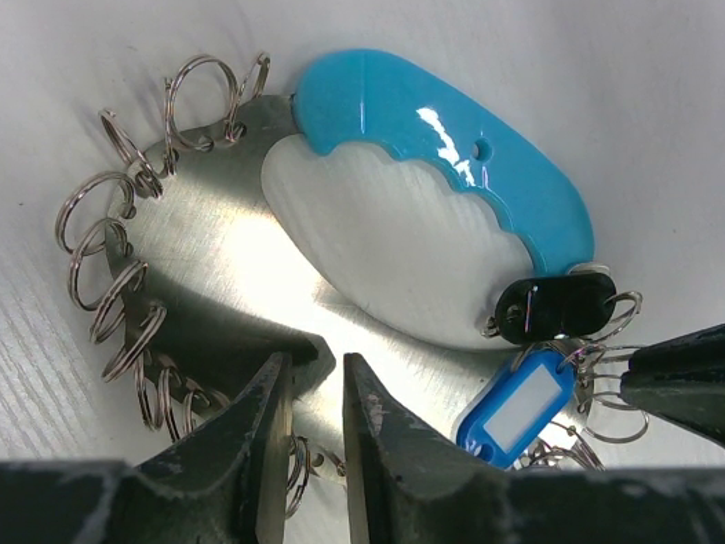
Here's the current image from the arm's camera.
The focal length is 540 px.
Horizontally speaking, is the light-blue curved grip near x=356, y=95 right of the tool tip?
=> yep
What distance along the pointing axis separates the jaws from the light-blue curved grip near x=356, y=95? Reply in plain English.
=> 59mm forward.
